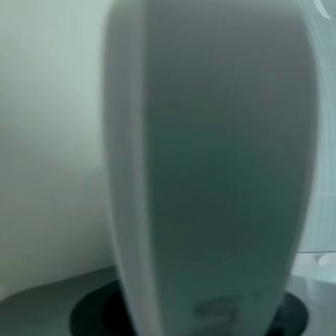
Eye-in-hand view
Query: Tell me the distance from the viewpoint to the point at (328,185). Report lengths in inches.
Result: 10.1 in
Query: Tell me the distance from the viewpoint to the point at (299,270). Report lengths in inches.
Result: 10.4 in
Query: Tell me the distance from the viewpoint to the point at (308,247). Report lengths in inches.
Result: 10.4 in
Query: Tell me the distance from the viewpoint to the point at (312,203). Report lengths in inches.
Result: 10.7 in
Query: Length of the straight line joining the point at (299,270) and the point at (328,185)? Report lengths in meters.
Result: 0.227 m
